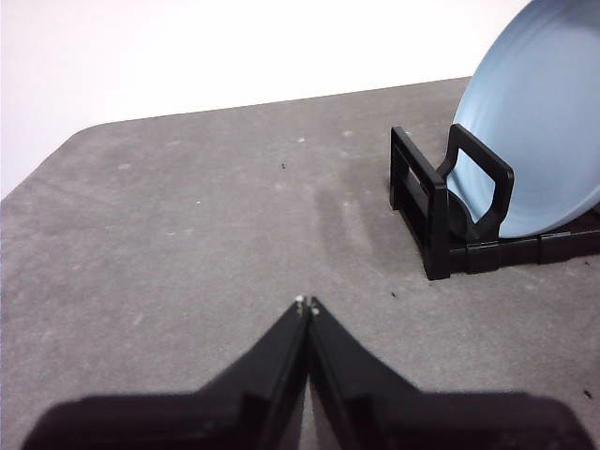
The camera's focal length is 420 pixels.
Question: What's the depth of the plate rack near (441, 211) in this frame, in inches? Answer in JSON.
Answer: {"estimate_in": 11.4}

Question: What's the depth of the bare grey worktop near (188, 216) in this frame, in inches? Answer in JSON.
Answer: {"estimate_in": 17.3}

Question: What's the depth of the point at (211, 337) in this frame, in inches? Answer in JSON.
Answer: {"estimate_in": 11.5}

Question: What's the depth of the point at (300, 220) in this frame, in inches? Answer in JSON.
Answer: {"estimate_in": 16.2}

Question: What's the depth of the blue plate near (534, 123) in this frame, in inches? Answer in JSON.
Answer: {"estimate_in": 13.7}

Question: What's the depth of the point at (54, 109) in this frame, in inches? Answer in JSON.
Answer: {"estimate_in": 29.1}

